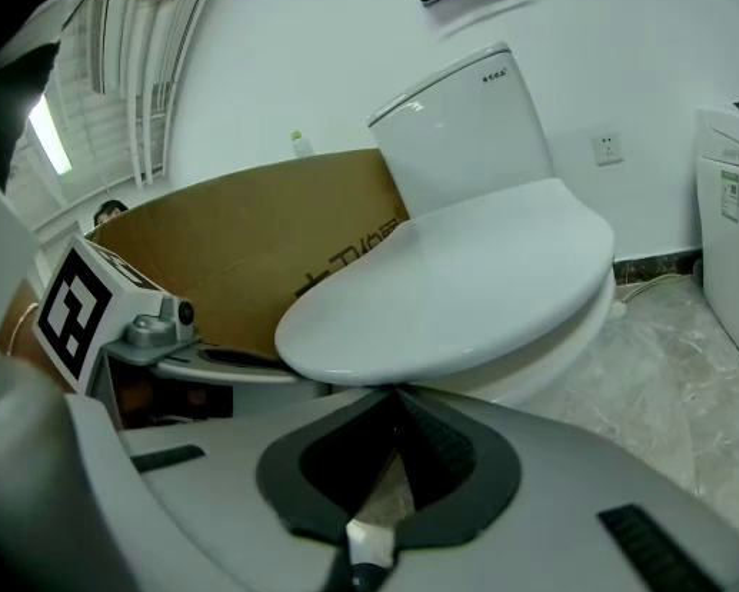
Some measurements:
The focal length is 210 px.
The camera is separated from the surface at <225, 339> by 259 mm.
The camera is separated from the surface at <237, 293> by 276 mm.
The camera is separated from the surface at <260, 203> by 295 mm.
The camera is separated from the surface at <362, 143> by 704 mm.
